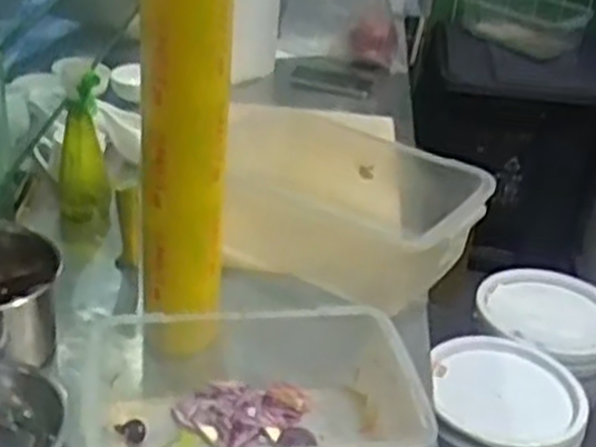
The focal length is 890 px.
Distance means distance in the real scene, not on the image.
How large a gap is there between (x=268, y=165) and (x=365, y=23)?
0.66 metres

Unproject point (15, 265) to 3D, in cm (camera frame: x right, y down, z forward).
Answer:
(-32.3, 4.7, 99.6)

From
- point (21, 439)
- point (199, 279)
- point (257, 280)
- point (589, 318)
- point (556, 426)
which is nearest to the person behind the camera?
point (21, 439)

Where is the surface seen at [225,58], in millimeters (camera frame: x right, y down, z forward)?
(-68, -152, 828)

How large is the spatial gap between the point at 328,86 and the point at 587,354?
0.72 metres

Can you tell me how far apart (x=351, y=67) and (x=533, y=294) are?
2.030 feet

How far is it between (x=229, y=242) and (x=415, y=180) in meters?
0.30

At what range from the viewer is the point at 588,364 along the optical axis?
1.74m

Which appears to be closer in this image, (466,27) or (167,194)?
(167,194)

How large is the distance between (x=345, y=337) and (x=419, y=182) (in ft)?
1.26

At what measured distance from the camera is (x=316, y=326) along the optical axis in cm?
92.0

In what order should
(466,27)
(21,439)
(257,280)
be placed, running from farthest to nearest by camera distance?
1. (466,27)
2. (257,280)
3. (21,439)

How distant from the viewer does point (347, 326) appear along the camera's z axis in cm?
92.1

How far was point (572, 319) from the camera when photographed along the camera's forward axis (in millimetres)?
1830

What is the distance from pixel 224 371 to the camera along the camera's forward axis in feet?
3.15

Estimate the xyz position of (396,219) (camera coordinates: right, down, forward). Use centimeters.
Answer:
(14.1, -0.5, 130.2)

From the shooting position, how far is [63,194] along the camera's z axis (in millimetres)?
1204

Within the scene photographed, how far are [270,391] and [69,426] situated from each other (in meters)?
0.21

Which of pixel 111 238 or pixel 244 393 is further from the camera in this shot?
pixel 111 238

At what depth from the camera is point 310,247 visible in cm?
106.4

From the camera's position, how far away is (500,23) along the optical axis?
98.57 inches

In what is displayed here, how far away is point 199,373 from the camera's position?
960 mm

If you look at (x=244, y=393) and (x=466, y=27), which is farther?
(x=466, y=27)
